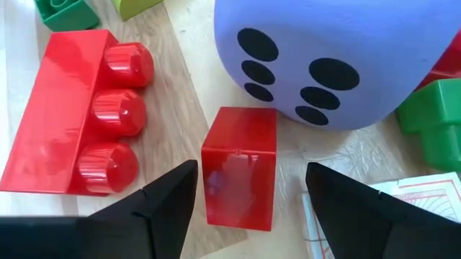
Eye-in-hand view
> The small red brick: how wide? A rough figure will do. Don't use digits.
thirty-one millimetres
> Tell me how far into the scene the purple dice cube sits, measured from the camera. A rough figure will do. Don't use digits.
seventy-three millimetres
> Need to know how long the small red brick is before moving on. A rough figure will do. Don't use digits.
sixty-one millimetres
